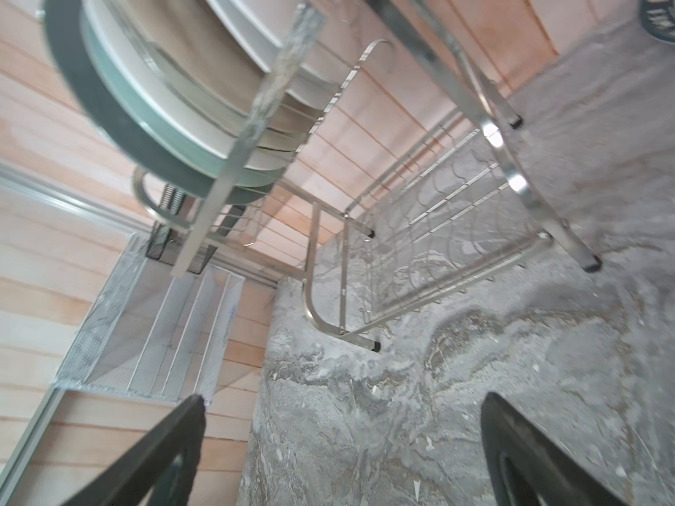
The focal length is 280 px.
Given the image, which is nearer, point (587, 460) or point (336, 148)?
point (587, 460)

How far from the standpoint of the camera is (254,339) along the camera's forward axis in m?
0.953

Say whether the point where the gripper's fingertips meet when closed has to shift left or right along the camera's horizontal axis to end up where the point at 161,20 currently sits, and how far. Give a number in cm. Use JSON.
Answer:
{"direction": "left", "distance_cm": 10.4}

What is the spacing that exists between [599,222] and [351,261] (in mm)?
455

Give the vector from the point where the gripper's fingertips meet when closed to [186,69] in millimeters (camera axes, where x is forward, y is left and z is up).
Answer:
(79, 95, 154)

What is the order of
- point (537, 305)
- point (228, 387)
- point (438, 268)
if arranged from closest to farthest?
point (537, 305)
point (438, 268)
point (228, 387)

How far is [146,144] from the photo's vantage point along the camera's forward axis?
8.72 inches

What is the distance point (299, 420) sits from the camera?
0.603 meters

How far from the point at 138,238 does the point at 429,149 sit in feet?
2.464

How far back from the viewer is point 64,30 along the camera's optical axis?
0.197 meters

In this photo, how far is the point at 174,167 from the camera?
0.233 meters

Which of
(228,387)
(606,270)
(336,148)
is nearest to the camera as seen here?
(606,270)

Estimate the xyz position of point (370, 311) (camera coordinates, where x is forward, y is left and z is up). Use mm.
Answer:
(542, -63, -104)

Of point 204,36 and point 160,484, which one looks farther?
point 204,36

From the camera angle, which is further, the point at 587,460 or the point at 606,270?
the point at 606,270

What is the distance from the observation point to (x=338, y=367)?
1.835 feet

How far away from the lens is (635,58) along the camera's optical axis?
30.8 centimetres

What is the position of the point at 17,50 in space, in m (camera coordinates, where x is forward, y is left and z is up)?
(0.510, 0.564, 0.334)

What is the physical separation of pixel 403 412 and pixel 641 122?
1.377ft

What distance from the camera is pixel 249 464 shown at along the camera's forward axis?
71.7 centimetres

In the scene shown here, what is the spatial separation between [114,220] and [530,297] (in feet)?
3.262

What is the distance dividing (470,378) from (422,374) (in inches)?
2.85

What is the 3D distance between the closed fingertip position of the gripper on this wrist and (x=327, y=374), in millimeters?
519

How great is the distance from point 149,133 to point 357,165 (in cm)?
45.7

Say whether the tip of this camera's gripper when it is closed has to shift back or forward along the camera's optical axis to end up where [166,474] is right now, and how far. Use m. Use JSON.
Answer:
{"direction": "back", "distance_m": 0.028}

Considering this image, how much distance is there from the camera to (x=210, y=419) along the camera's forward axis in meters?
0.088

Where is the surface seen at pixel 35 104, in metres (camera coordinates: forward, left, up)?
(0.588, 0.612, 0.281)
